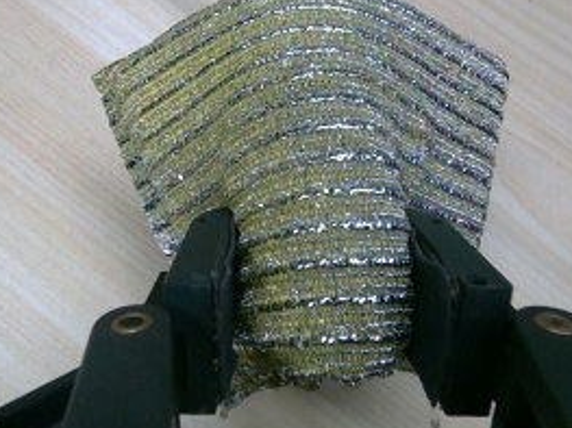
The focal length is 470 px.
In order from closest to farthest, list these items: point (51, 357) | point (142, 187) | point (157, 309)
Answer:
point (157, 309)
point (142, 187)
point (51, 357)

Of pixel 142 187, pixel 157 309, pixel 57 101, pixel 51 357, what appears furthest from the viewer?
pixel 57 101

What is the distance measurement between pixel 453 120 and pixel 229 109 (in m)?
0.058

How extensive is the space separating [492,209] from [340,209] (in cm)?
10.9

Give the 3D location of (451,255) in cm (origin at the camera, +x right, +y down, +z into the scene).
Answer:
(2.9, 0.7, 8.3)

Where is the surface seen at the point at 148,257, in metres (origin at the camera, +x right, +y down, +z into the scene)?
(-0.046, 0.014, 0.156)

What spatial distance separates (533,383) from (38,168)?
0.157 meters

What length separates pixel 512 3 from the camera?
8.01 inches

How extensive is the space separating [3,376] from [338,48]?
0.135m

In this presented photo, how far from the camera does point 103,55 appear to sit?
0.172 m

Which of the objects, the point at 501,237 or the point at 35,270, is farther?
the point at 501,237

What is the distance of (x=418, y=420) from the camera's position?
153mm

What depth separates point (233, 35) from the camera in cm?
10.6

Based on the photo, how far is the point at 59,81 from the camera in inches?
6.61

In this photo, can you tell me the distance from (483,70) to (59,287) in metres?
0.143

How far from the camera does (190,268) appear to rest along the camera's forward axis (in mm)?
77

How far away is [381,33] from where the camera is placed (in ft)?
0.364

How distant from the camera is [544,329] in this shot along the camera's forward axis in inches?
2.78

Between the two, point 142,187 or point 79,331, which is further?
point 79,331

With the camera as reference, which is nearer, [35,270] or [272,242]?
[272,242]

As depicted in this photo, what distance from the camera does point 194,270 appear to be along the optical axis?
7.6cm

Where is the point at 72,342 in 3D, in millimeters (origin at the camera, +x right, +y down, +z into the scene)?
(-67, 40, 146)

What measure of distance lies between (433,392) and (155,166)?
7.7 centimetres
